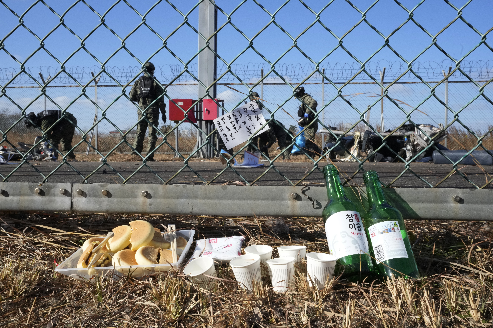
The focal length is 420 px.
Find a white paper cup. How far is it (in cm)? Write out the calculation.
Location: (247, 269)
Opposite edges: (243, 255), (252, 289)
Apparent size = sqrt((252 - 243)^2 + (289 - 255)^2) = 35 px
Physical size ≈ 5.3 cm
Distance = focal length * physical size / apparent size = 420 * 5.3 / 35 = 63.6 cm
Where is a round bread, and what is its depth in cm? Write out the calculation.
Location: (90, 255)
Opposite edges: (79, 258), (110, 256)
Apparent size = sqrt((110 - 79)^2 + (258 - 256)^2) = 31 px
Physical size ≈ 5.3 cm
Distance = focal length * physical size / apparent size = 420 * 5.3 / 31 = 71.8 cm
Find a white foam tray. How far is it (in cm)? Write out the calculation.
Location: (121, 270)
Opposite edges: (55, 271), (186, 254)
Apparent size = sqrt((186 - 55)^2 + (271 - 254)^2) = 132 px
Physical size ≈ 21.1 cm
Distance = focal length * physical size / apparent size = 420 * 21.1 / 132 = 67.1 cm
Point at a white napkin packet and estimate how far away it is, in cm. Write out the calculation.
Location: (219, 248)
Opposite edges: (193, 251), (241, 246)
Apparent size = sqrt((241 - 193)^2 + (251 - 246)^2) = 48 px
Physical size ≈ 8.7 cm
Distance = focal length * physical size / apparent size = 420 * 8.7 / 48 = 76.1 cm
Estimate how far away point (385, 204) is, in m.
0.693
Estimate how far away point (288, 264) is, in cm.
62.8
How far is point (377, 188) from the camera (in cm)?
71.0
